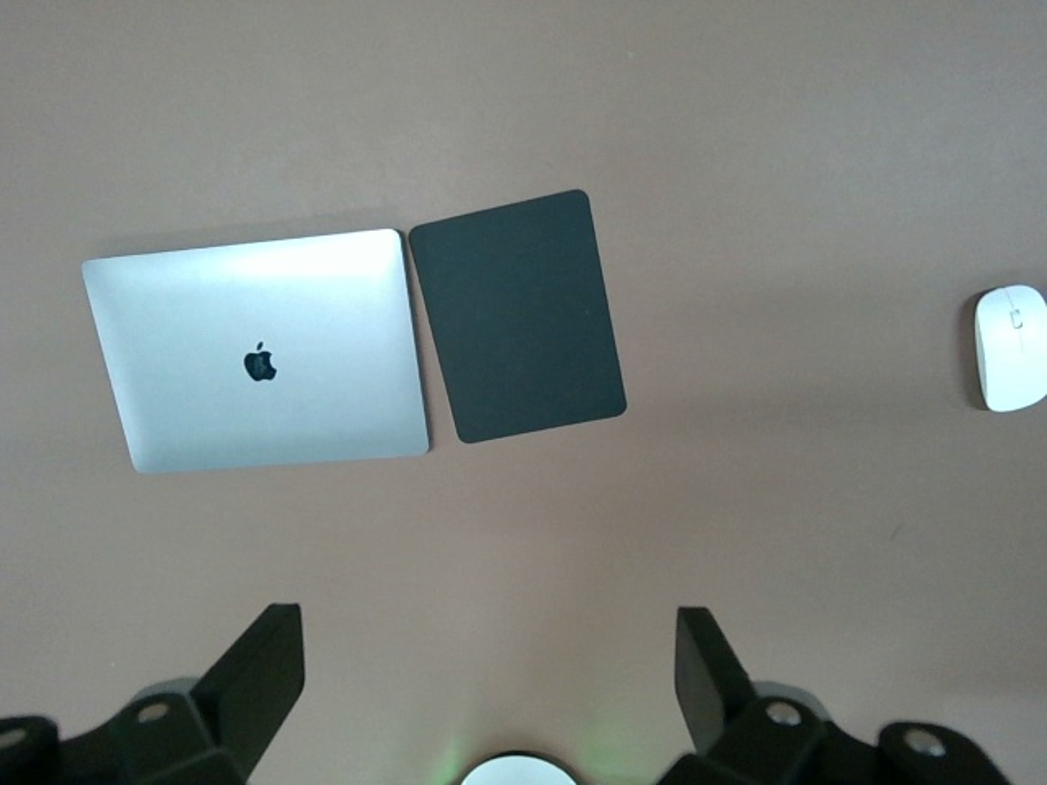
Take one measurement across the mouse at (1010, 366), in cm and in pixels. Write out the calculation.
True size ≈ 11.1 cm
Edges: (1010, 287), (1010, 411)
Size in the image = 411 - 287 = 124 px
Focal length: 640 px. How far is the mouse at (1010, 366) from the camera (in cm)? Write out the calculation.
Depth = focal length * true size / size in the image = 640 * 11.1 / 124 = 57.3 cm
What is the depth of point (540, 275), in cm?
56.9
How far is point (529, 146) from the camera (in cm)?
54.4
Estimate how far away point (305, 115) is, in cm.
54.8
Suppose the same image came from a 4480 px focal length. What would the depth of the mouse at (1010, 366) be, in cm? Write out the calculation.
Depth = focal length * true size / size in the image = 4480 * 11.1 / 124 = 401.0 cm
